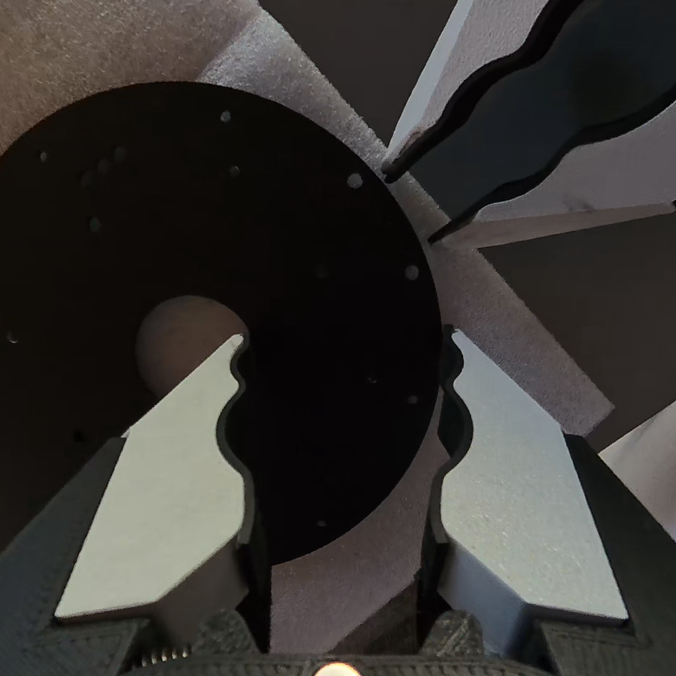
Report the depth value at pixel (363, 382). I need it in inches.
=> 6.0 inches
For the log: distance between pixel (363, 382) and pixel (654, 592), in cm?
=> 10.1 centimeters
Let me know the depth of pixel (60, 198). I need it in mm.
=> 146 millimeters
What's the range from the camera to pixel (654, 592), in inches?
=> 2.3 inches
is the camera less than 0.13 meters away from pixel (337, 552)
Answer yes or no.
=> no
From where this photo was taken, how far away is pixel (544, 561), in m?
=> 0.064 meters
